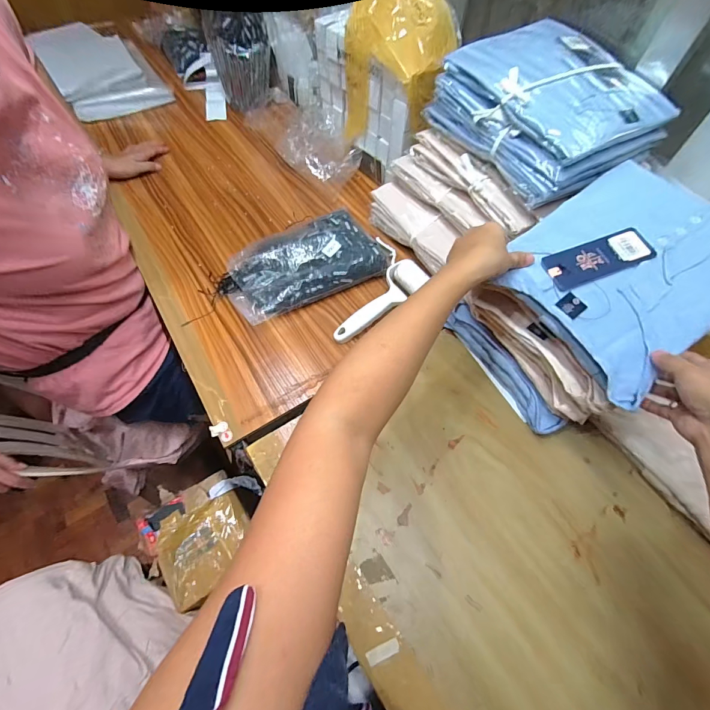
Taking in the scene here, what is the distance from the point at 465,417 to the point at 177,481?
1.077 m

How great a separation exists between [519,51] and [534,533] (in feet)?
2.102

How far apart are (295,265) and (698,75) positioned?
25.19 inches

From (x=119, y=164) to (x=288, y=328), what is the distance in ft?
1.774

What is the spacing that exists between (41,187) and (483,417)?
657 millimetres

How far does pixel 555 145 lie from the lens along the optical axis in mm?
426

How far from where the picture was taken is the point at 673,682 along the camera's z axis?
34.9 centimetres

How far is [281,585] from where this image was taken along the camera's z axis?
16.6 cm

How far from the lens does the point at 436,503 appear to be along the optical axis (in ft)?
1.425

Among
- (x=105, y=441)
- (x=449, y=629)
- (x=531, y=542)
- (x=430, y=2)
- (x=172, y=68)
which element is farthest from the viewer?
(x=172, y=68)

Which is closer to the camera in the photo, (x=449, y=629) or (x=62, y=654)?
(x=449, y=629)

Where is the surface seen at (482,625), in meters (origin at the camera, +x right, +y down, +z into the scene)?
(0.136, 0.288, 0.372)

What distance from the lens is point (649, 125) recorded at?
0.457 m

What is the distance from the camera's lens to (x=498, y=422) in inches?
19.32

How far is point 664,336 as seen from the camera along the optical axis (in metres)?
0.363

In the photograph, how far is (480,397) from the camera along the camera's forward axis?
0.509 metres

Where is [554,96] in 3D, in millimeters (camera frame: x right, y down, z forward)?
(256, -332, 453)

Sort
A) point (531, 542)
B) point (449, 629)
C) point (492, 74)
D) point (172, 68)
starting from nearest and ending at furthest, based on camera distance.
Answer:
point (449, 629) < point (531, 542) < point (492, 74) < point (172, 68)

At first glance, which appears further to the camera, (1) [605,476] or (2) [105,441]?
(2) [105,441]

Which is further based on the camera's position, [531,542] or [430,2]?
[430,2]

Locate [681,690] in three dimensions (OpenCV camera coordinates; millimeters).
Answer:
(324, 333, 346)

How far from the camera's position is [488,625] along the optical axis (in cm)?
37.2

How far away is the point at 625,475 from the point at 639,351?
19.6cm
